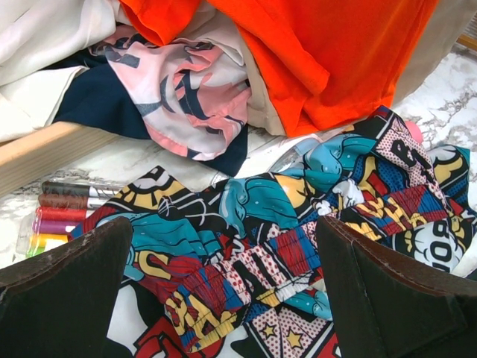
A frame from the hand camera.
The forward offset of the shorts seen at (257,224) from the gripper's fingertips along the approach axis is 8.6 centimetres.
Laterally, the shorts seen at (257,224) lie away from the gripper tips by 2.4 centimetres to the right.
